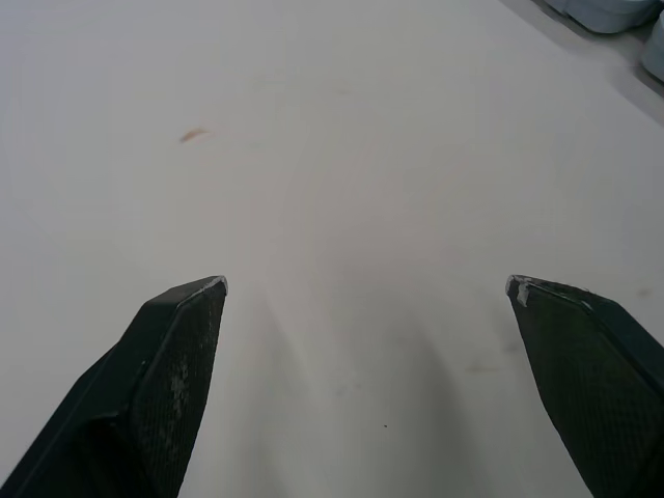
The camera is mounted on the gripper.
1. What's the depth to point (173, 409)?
6.7 cm
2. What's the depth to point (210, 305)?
8.6 cm
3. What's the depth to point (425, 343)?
12.6 cm
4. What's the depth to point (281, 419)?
11.5 cm
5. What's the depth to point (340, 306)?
13.3 cm
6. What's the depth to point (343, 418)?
11.7 cm
